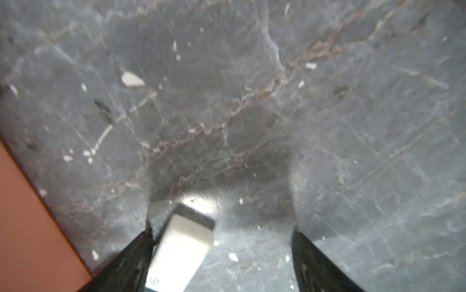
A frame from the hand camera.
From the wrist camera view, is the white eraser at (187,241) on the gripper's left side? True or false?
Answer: true
